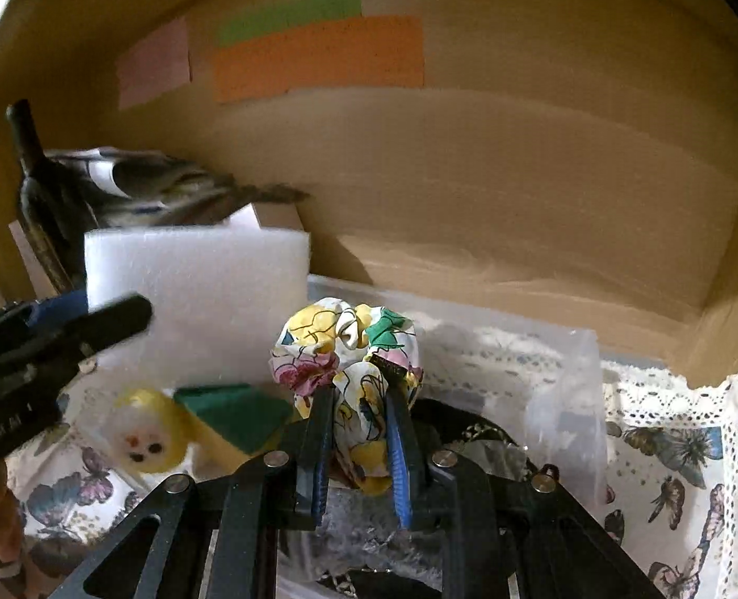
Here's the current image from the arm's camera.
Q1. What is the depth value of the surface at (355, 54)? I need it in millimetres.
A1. 208 mm.

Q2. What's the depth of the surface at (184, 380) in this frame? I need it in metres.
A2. Roughly 0.142 m from the viewpoint.

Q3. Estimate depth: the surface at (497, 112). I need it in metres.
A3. 0.205 m or so.

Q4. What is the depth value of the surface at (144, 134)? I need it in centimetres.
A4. Estimated at 30.2 cm.

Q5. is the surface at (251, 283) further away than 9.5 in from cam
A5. No.

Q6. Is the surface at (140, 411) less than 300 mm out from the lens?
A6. Yes.

